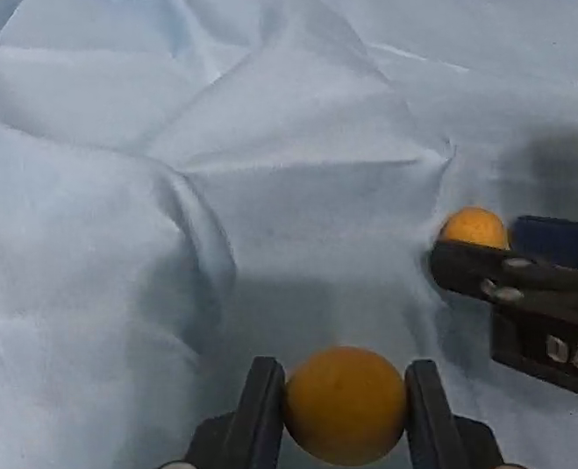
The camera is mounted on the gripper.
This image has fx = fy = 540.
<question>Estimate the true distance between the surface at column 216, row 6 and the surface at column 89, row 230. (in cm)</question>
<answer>Best guess: 19.8 cm.</answer>
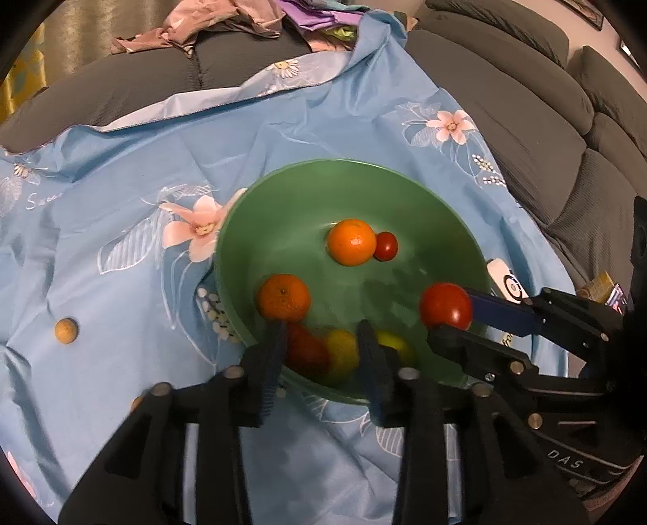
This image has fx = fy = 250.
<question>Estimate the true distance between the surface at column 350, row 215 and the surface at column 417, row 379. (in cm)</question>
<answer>Best guess: 20.2 cm.</answer>
